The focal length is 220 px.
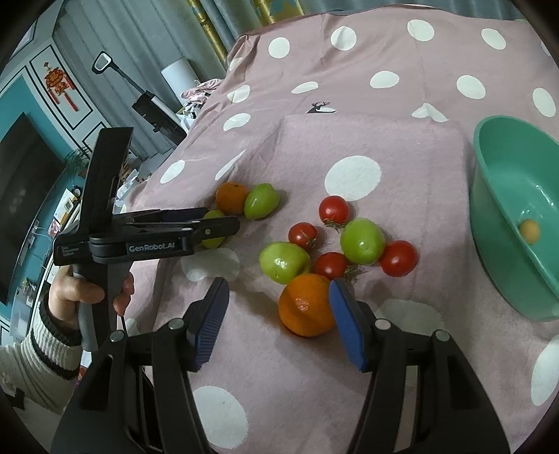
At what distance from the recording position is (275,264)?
176mm

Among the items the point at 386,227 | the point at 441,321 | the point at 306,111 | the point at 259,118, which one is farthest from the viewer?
the point at 259,118

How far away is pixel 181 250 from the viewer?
0.141m

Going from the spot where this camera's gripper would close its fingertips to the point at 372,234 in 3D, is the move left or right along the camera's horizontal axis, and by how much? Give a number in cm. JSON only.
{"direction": "right", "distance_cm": 6.5}

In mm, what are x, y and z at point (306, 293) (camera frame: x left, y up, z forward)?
(-17, -44, 139)

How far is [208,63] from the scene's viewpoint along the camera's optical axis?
93.7cm

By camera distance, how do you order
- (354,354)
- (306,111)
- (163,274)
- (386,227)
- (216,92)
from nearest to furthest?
1. (354,354)
2. (386,227)
3. (163,274)
4. (306,111)
5. (216,92)

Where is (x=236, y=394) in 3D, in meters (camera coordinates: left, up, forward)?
(0.038, -0.140, 0.138)

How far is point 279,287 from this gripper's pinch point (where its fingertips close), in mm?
68

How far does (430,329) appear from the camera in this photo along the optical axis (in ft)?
0.327

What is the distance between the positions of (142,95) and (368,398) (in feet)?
5.115

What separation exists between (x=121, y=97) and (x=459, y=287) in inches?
91.24

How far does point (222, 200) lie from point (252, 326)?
152 millimetres

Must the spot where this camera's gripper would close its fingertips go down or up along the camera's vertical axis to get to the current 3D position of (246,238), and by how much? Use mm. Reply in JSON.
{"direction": "up", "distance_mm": 25}

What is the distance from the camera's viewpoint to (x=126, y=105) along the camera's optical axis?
1358 mm

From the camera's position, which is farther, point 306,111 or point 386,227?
point 306,111

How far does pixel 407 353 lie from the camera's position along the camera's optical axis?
61mm

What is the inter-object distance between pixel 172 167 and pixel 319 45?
0.489 meters

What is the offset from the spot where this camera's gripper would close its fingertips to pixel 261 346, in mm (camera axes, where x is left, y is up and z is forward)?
(15, -52, 13)

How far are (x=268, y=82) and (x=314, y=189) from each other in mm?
468

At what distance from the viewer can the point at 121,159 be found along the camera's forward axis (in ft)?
0.392

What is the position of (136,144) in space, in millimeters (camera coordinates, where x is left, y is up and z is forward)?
(1575, 914, 1831)

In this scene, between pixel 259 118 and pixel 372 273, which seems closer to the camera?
pixel 372 273

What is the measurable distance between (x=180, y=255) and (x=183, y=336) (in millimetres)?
84

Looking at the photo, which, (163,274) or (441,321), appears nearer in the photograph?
(441,321)

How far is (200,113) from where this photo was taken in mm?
566

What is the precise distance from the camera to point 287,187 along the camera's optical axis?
27.0 centimetres
